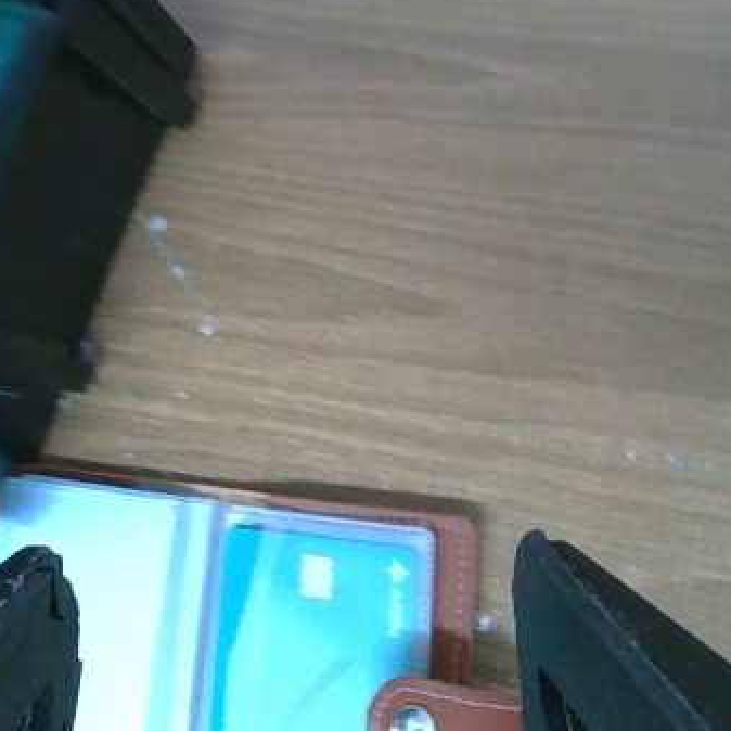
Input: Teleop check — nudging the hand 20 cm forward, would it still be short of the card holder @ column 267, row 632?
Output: no
